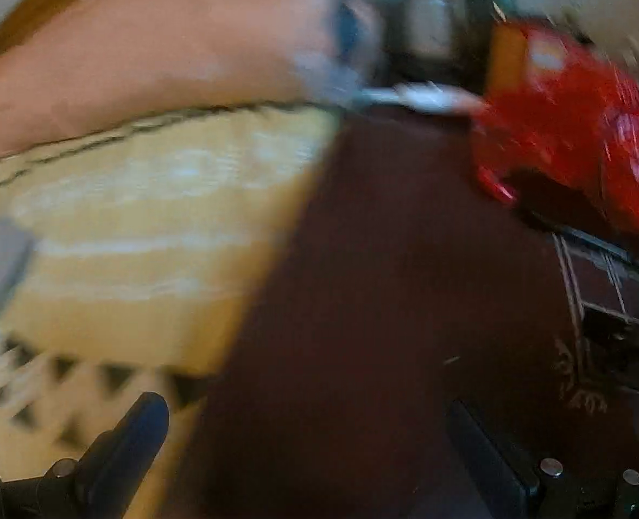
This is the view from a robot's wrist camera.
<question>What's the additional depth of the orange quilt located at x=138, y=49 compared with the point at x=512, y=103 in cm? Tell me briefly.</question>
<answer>About 8.8cm.</answer>
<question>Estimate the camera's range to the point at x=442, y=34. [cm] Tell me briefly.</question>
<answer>45.5cm from the camera.</answer>
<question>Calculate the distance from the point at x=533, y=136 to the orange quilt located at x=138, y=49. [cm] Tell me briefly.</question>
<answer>43.7cm</answer>
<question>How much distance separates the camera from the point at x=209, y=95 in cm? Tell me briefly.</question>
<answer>The depth is 32.2cm.</answer>
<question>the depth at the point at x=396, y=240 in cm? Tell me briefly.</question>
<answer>Estimated at 20.2cm.</answer>
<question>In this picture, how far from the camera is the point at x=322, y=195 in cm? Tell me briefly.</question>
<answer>About 23.3cm.</answer>
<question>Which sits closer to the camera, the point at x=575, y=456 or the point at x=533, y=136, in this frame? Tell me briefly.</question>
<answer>The point at x=575, y=456 is nearer.</answer>
